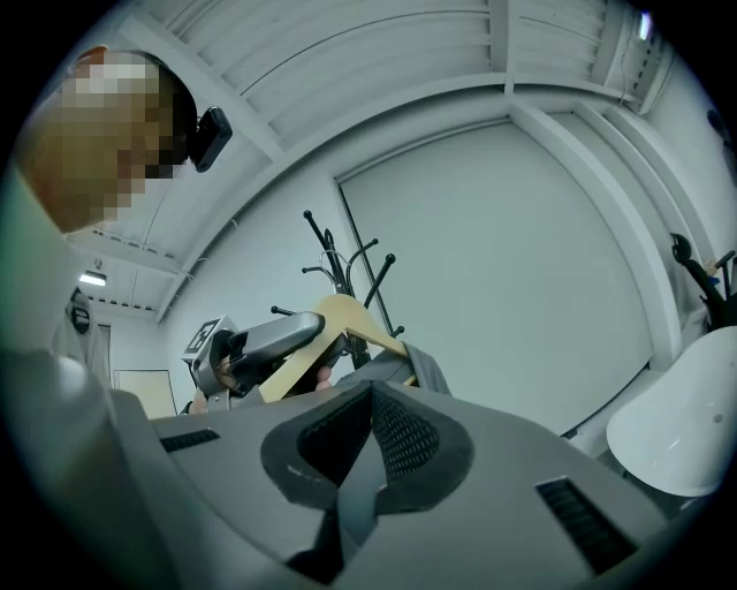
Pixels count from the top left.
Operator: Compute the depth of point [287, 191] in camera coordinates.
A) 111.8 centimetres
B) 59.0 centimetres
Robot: A)
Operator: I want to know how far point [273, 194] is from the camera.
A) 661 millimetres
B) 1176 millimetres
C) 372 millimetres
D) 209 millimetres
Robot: B)
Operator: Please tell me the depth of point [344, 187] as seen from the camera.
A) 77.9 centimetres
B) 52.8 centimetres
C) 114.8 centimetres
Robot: C)
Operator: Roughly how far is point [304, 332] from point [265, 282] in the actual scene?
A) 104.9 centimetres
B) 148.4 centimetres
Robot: A)
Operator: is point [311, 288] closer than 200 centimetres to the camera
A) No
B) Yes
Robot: B)
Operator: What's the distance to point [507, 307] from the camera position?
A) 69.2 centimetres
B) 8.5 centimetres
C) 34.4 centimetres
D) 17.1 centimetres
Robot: A)
